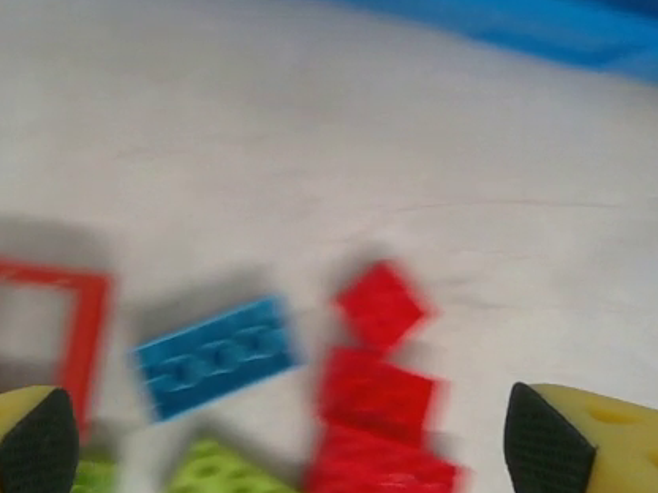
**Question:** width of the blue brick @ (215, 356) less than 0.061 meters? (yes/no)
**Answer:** Yes

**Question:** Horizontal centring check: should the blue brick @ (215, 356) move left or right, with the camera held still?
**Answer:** Right

